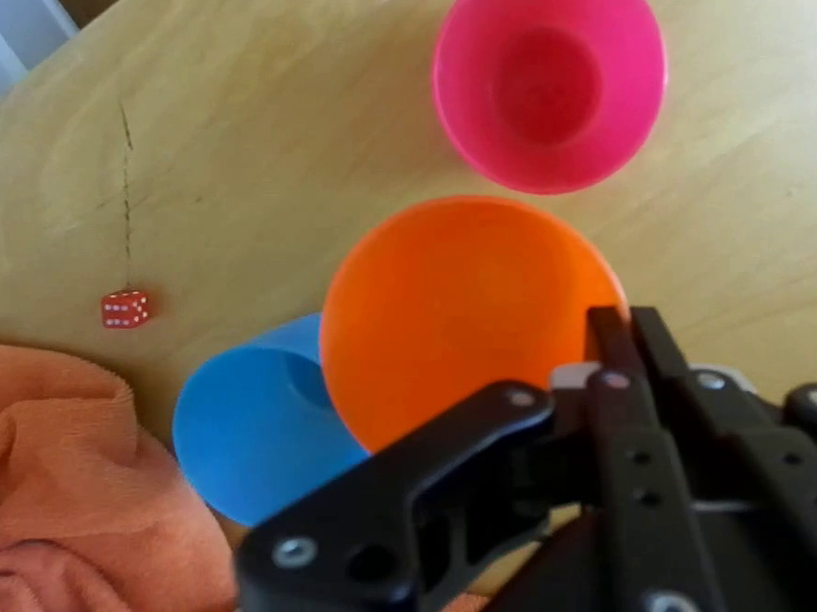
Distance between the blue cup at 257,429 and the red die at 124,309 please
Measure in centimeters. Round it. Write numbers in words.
nine centimetres
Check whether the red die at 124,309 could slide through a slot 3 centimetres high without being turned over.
yes
